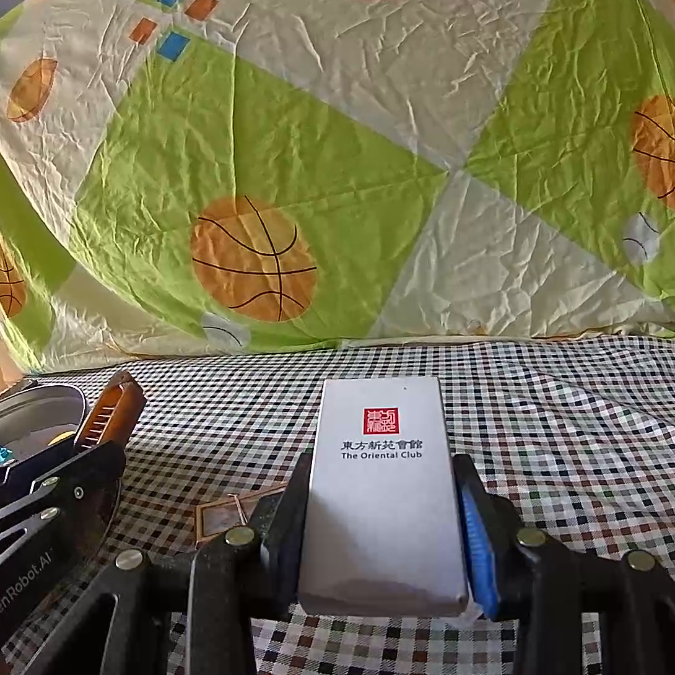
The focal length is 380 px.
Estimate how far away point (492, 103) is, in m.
0.339
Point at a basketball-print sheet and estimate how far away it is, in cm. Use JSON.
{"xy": [221, 143], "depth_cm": 35.6}
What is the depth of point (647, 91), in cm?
30.5
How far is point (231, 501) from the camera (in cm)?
21.8
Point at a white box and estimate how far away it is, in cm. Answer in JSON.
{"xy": [383, 549], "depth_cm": 8.7}
